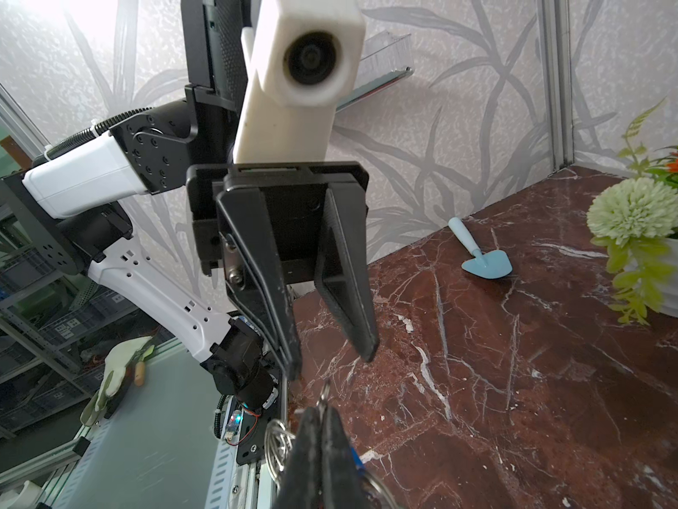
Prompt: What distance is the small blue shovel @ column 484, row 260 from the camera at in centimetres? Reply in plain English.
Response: 54.2 centimeters.

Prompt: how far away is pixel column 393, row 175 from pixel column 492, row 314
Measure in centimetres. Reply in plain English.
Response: Roughly 37.6 centimeters in a straight line.

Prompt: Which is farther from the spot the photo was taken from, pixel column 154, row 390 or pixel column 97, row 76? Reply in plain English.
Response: The farther one is pixel column 154, row 390.

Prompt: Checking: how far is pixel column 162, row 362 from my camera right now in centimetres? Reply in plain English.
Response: Estimated at 73.3 centimeters.

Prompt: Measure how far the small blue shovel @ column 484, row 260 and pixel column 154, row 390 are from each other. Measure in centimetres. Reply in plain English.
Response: I'd say 77.5 centimeters.

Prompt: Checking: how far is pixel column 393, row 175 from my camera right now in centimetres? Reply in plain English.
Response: Somewhere near 70.2 centimeters.

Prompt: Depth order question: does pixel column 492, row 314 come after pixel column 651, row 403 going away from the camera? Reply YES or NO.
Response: YES

